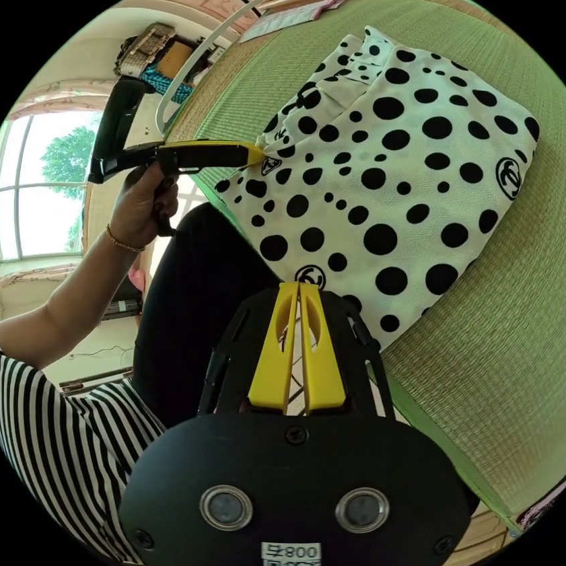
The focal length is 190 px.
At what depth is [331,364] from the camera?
0.227 ft

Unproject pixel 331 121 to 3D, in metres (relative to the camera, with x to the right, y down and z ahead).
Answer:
(0.042, -0.154, 0.138)

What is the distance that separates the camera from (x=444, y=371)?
0.342 ft

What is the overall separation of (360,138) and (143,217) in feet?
0.776

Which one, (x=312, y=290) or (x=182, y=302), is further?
(x=182, y=302)

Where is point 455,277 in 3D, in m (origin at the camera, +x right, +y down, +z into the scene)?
(0.121, -0.005, 0.097)

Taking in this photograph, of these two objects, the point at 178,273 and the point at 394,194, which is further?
the point at 178,273

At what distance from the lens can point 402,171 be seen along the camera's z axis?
115 millimetres

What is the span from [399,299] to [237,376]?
0.122 meters

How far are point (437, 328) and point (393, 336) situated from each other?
3.7 centimetres

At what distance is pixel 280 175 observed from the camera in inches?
7.05

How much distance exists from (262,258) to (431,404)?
8.72 inches

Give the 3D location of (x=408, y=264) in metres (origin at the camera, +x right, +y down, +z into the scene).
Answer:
(0.092, -0.015, 0.120)

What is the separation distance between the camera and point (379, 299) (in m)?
0.133

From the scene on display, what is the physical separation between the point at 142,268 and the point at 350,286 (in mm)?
3231

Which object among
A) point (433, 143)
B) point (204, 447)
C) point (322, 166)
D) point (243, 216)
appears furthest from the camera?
point (243, 216)

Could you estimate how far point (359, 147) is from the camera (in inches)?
5.21

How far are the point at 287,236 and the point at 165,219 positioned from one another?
6.22 inches

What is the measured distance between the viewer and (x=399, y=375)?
0.423 feet

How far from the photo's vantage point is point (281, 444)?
0.133 feet

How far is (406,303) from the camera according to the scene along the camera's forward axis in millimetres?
121

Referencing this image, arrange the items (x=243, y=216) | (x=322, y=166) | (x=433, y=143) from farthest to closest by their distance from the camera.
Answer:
(x=243, y=216)
(x=322, y=166)
(x=433, y=143)

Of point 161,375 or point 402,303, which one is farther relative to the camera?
point 161,375
